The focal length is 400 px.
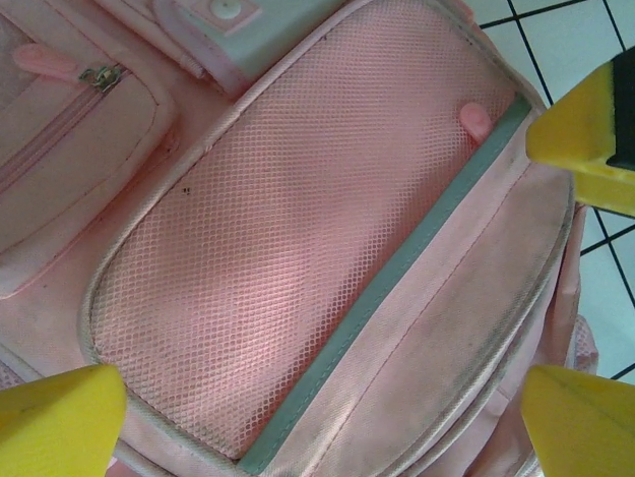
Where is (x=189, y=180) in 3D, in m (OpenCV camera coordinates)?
(-0.046, -0.021, 0.144)

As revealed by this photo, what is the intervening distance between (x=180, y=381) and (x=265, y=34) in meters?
0.145

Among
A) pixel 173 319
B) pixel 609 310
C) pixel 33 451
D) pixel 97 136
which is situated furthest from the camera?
pixel 609 310

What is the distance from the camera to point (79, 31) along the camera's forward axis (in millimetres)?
178

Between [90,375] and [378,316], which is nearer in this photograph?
[90,375]

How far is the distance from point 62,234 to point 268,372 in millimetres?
93

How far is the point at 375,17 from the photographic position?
0.586 ft

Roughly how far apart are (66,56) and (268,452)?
0.182 m

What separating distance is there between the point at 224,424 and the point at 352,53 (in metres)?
0.155

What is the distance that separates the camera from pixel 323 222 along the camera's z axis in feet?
0.510

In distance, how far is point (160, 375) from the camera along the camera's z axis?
0.436 feet

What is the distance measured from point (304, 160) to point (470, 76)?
10.0 cm

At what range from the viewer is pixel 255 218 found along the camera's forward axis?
0.482 ft

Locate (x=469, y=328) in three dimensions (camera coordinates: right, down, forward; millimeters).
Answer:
(64, 38, 168)

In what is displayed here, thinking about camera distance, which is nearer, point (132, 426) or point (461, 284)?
point (132, 426)

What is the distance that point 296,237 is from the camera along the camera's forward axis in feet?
0.494

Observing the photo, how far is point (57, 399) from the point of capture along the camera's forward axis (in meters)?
0.073

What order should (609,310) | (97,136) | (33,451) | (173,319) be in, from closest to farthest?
1. (33,451)
2. (173,319)
3. (97,136)
4. (609,310)

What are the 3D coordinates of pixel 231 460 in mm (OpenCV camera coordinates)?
(-30, 77, 139)

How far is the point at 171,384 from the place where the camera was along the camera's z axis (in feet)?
0.437

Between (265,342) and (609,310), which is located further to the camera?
(609,310)

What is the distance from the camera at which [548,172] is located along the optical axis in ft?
0.638

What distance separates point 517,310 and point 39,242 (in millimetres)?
193
